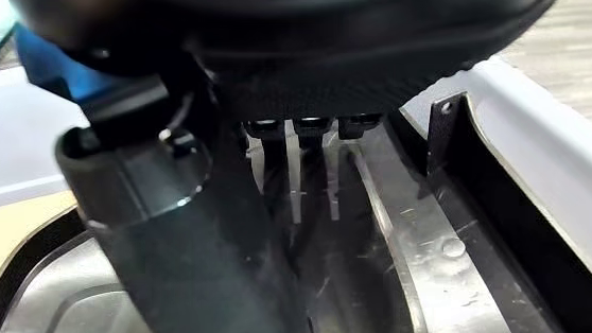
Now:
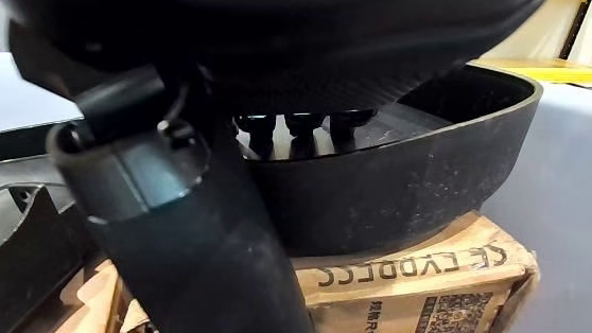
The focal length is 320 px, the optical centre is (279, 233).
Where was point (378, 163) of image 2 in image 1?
moved
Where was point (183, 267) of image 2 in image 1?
on the gripper
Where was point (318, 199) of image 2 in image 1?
moved
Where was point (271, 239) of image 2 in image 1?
on the gripper
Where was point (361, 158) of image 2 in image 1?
moved
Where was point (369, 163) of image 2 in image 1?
moved
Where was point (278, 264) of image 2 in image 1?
on the gripper
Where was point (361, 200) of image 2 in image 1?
moved
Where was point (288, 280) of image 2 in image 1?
on the gripper
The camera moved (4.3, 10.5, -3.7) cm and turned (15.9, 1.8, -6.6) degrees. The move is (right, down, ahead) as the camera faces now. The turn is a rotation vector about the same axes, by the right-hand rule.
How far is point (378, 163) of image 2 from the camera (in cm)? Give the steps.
In image 1: it moved, so can't triangulate
Depth by eye ≈ 8.2 cm
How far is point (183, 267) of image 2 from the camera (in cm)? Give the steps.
In image 1: it moves with the camera, so can't triangulate
Depth by eye ≈ 6.4 cm
